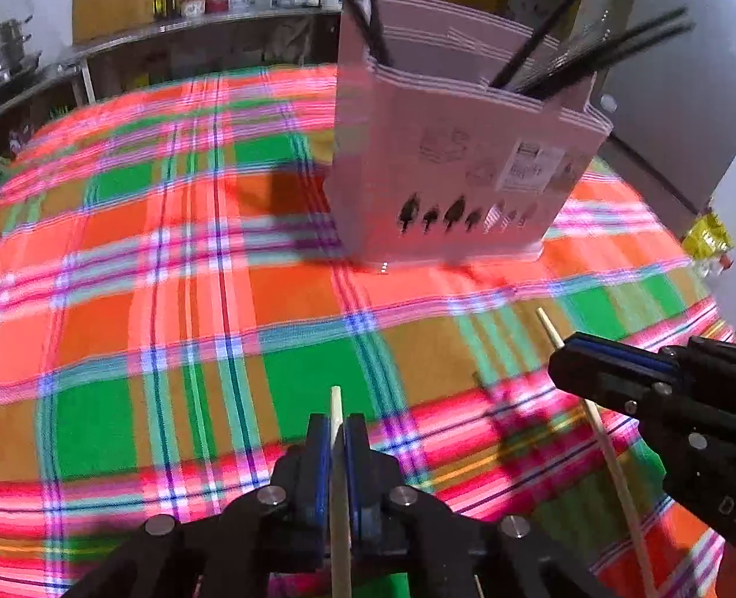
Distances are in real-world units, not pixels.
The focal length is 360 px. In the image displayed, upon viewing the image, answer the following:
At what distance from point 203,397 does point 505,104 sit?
18.4 cm

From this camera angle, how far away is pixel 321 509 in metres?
0.073

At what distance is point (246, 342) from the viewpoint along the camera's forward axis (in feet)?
0.519

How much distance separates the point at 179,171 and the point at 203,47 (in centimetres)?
136.3

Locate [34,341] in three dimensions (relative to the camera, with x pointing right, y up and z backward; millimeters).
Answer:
(-178, -18, -131)

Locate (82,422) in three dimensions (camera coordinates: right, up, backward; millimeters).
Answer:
(-127, -53, -117)

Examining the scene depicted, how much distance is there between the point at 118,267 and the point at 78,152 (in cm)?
19.5

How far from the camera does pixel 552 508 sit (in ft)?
0.433

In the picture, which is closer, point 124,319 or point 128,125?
point 124,319

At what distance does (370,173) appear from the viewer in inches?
6.45

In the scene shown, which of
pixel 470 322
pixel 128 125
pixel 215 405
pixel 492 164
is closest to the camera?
pixel 215 405

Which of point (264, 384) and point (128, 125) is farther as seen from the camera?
point (128, 125)

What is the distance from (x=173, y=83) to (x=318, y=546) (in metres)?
0.553

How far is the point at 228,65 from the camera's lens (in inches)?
46.89

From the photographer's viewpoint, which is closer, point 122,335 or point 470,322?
point 122,335

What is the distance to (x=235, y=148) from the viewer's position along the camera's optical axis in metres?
0.249

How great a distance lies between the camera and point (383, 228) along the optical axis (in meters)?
0.188

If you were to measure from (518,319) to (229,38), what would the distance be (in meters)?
1.566

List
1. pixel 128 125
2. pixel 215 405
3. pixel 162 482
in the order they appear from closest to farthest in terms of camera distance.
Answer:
pixel 162 482, pixel 215 405, pixel 128 125

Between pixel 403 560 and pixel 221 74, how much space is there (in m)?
0.566

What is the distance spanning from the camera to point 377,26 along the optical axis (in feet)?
0.384

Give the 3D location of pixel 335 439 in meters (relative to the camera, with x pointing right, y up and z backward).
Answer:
(-0.010, -0.046, -0.111)

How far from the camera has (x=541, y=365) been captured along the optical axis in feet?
0.591
